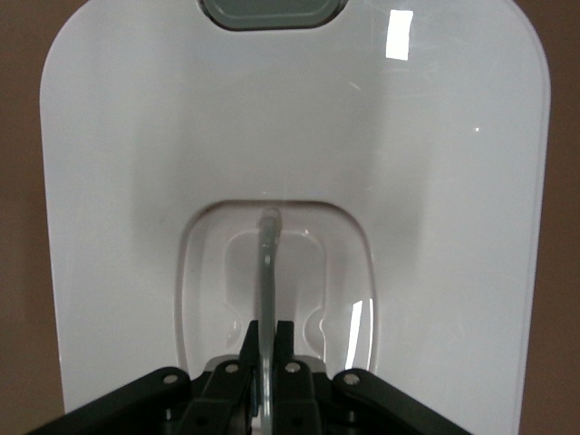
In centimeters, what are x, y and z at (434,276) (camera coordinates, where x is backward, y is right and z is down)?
(-16.7, 6.8, 2.6)

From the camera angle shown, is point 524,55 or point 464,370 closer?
point 524,55

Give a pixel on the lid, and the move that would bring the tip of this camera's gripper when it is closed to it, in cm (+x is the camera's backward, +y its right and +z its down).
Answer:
(136, 181), offset (-1.1, -6.8, -8.2)

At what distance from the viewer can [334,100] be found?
159mm

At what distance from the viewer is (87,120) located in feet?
0.560

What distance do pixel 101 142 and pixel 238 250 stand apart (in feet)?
0.282

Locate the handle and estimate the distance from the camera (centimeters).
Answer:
(267, 272), 16.1 centimeters

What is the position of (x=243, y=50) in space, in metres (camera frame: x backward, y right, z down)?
(-0.159, -0.022, -0.078)

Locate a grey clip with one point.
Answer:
(272, 11)

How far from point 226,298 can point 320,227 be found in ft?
0.203

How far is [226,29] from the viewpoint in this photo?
6.27 inches

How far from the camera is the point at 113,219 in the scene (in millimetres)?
179

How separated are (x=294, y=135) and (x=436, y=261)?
3.53 inches

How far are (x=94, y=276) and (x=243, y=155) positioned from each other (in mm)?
102

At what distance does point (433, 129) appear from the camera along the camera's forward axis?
6.15 inches

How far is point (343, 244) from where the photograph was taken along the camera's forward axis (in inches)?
6.72

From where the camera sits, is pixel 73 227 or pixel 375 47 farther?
pixel 73 227

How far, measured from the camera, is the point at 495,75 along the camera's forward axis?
15.0 cm

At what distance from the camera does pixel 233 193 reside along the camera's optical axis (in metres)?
0.171
